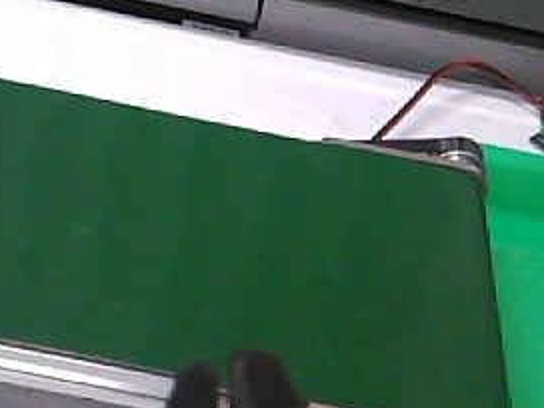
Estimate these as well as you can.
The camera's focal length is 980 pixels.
<question>Report the depth value at the spot at x=407, y=371. Report lengths in cm. Round it.</question>
<answer>37 centimetres</answer>
<question>Check whether the distance from the camera to the spot at x=31, y=43 exceeds 97 centimetres.</question>
<answer>No</answer>
<question>the spot at x=531, y=119 or the spot at x=325, y=241 nearer to camera</question>
<answer>The spot at x=325, y=241</answer>
